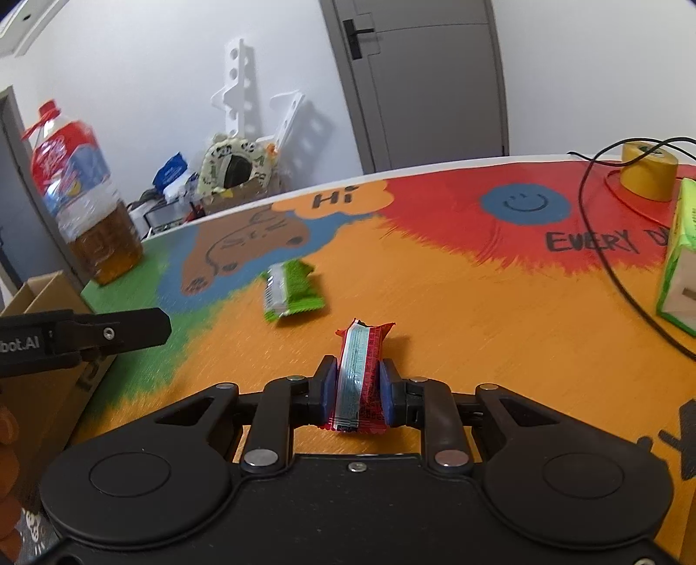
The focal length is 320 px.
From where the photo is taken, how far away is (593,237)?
0.21m

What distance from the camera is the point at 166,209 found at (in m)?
1.92

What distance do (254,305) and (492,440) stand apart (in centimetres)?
22.2

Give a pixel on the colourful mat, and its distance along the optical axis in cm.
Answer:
(477, 313), 19.9 cm

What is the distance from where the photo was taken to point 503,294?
0.675 ft

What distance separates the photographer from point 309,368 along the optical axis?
197 millimetres

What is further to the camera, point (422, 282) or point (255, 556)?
point (422, 282)

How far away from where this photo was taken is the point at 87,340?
8.6 cm

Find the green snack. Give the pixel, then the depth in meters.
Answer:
(291,290), 0.225 meters

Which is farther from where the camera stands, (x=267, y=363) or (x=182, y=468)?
(x=267, y=363)

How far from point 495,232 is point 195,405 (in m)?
0.26

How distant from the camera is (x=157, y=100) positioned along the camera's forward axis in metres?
1.46

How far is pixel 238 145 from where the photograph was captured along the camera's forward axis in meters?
1.36

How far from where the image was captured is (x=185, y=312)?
27.4 centimetres

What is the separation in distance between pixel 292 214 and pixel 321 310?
18.0 centimetres

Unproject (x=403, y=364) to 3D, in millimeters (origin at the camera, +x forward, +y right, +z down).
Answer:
(184, 27, 45)

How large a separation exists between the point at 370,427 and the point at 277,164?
1.63m

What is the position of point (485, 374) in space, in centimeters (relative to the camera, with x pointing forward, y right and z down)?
(16.5, 7.0, 4.8)

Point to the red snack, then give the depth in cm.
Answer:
[359,373], 13.5 cm
